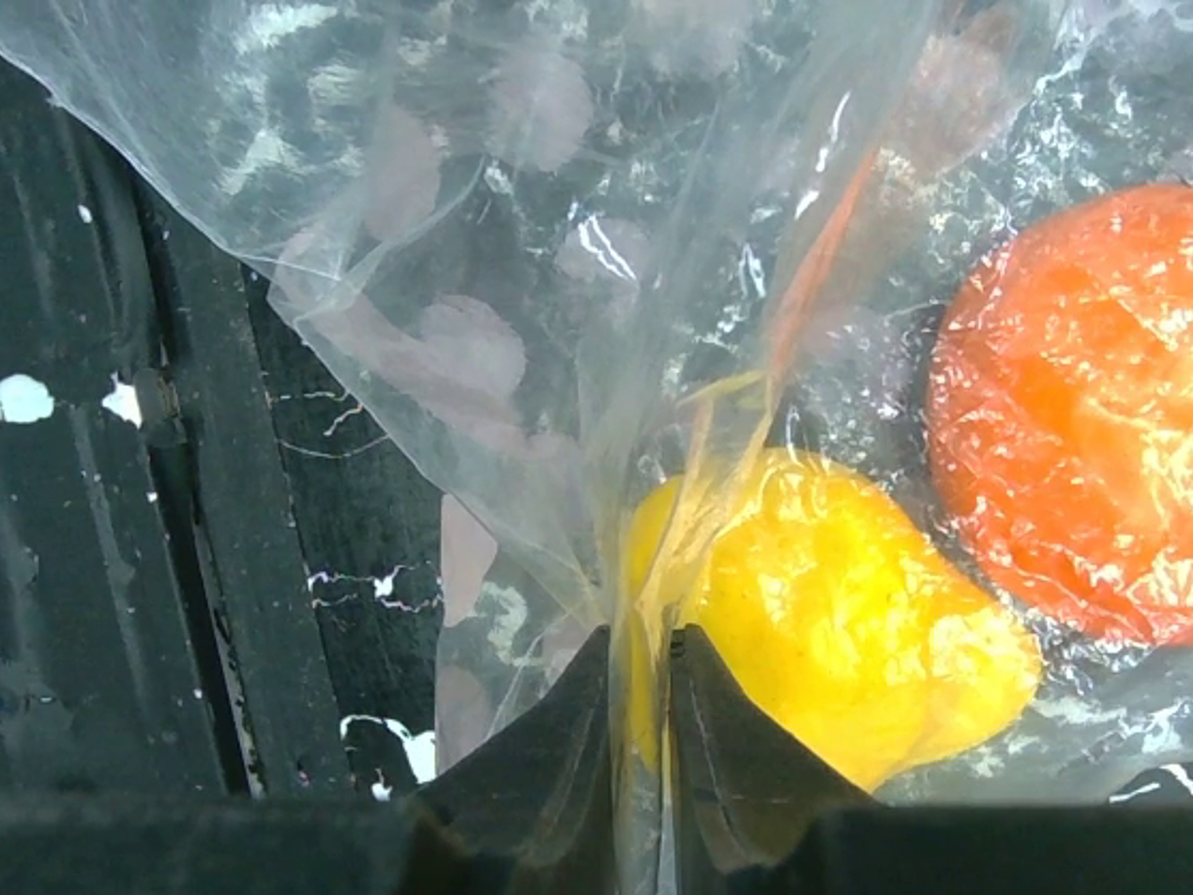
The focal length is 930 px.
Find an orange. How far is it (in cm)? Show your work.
Pixel: (1164, 386)
Edges: (1165, 185), (1165, 643)
Size in pixels = 643 - 185 = 458 px
Actual size ~ 8.3 cm
Depth = focal length * actual size / size in pixels = 930 * 8.3 / 458 = 16.9 cm
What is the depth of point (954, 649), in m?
0.175
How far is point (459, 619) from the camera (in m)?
0.231
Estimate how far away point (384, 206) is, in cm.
21.5
